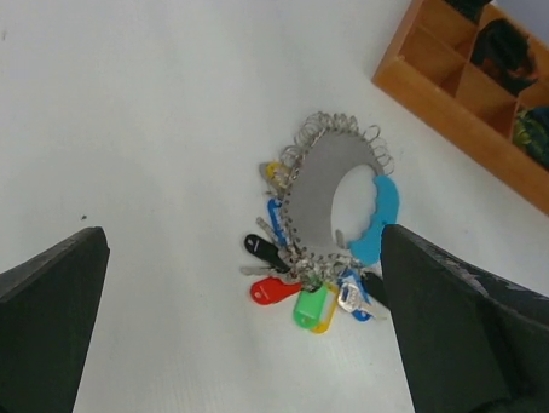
Comparing the surface at (367, 300) with the surface at (474, 17), the object at greater depth is the surface at (474, 17).
The z-distance from the camera to the surface at (33, 309) is 3.8 inches.
Of the surface at (159, 382) and the surface at (296, 281), the more distant from the viewpoint is the surface at (296, 281).
Seen from the camera, the surface at (134, 95) lies at a depth of 16.5 inches.
The camera is separated from the surface at (27, 51) by 15.3 inches.
Measured point to point, the surface at (367, 300) and the surface at (474, 17) are 17.6 inches apart.
The distance separating the surface at (296, 281) and the surface at (27, 51) is roughly 12.1 inches.
